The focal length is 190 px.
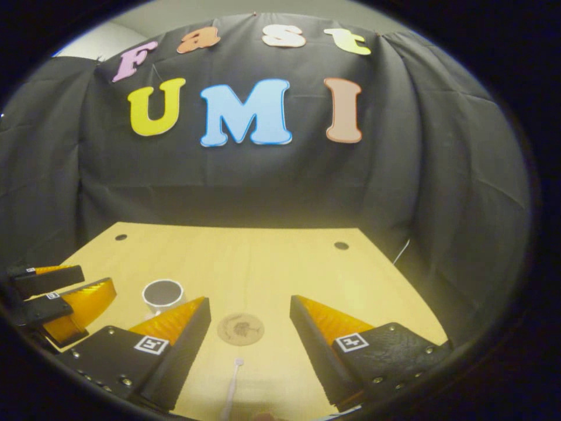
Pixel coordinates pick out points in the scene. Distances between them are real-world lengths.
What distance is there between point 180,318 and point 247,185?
0.671m

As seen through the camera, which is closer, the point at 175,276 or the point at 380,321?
the point at 380,321

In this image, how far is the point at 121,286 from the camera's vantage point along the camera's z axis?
284mm

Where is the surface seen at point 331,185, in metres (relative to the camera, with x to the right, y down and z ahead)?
(0.202, -0.109, 0.716)

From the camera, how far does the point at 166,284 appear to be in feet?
0.742

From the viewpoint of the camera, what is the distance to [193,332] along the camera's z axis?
83mm

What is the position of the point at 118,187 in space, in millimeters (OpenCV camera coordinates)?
(-846, -148, 723)

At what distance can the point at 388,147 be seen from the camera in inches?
24.24

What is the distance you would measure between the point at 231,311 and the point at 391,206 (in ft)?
2.301

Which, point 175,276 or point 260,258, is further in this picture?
point 260,258

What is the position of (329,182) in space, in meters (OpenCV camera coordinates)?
(0.195, -0.124, 0.712)

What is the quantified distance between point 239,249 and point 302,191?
355mm

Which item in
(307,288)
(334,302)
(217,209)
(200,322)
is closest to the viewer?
(200,322)

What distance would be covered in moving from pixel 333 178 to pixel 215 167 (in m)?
0.471

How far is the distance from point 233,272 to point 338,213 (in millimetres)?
506

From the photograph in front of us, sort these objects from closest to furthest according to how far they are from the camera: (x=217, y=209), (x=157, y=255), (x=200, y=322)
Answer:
(x=200, y=322) → (x=157, y=255) → (x=217, y=209)

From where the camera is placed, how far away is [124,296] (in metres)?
0.260

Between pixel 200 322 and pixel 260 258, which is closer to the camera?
pixel 200 322

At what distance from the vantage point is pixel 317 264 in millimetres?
493

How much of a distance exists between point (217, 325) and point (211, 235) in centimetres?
42.6

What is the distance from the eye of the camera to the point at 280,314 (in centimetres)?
30.3

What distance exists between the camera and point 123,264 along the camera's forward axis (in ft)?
1.203

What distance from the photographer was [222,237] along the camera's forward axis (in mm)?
619
